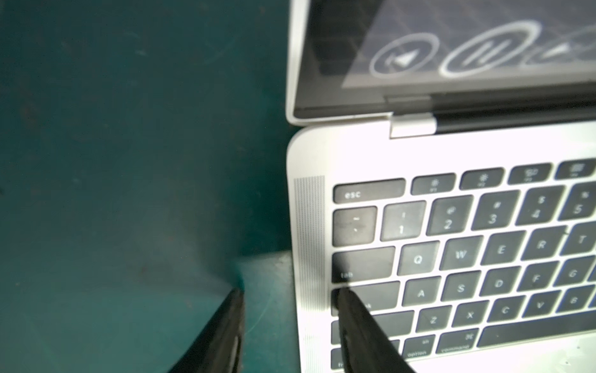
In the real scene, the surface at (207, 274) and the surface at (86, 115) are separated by 69 millimetres, point to point.
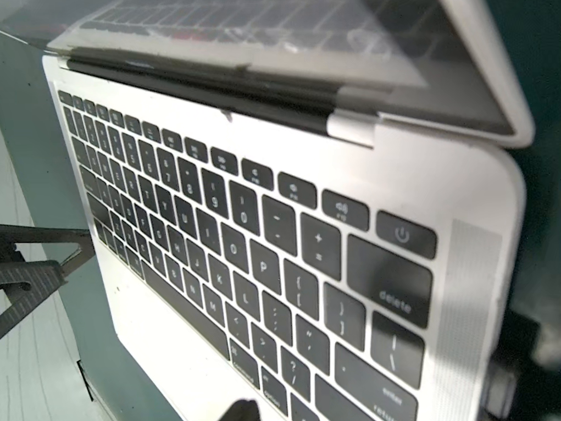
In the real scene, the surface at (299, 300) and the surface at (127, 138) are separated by 134 millimetres, point to point.
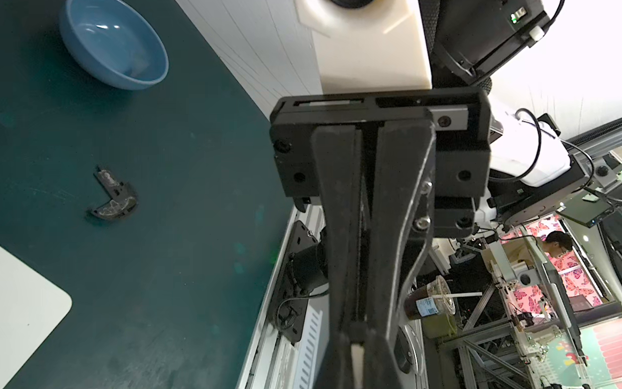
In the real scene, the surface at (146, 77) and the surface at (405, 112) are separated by 429 millimetres, point to point.
